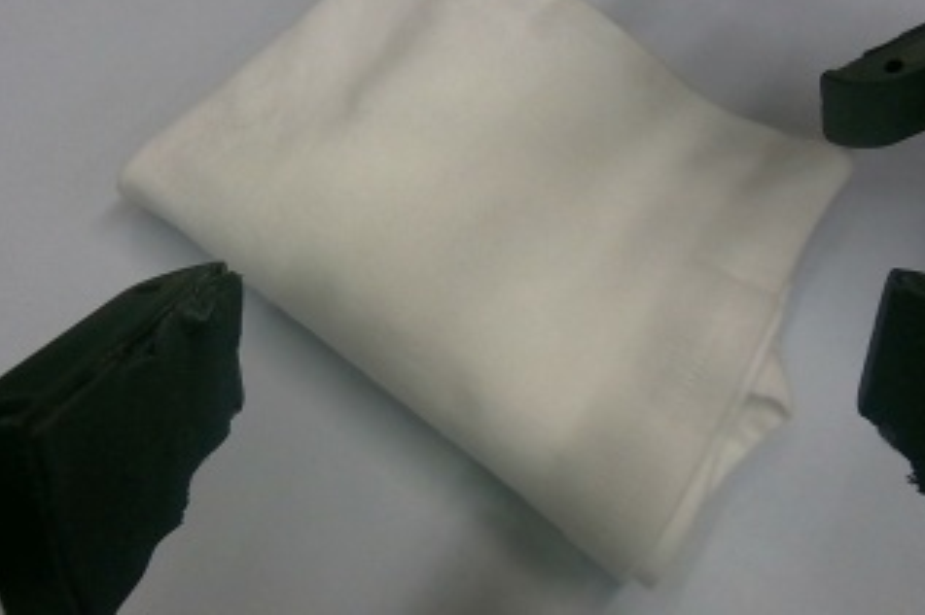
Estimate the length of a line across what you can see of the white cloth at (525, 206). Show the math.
Physical span ≈ 17.5 cm
Endpoints: (295, 27), (785, 409)
Apparent span = √((785 - 295)² + (409 - 27)²) = 621 px
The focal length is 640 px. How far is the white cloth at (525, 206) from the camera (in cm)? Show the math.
Distance from the camera = focal length · physical span / apparent span = 640 · 17.5 / 621 = 18.0 cm
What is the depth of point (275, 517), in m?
0.15
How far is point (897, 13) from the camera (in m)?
0.30
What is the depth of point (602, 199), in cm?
17.6
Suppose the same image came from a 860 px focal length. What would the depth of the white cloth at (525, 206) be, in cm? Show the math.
Distance from the camera = focal length · physical span / apparent span = 860 · 17.5 / 621 = 24.2 cm
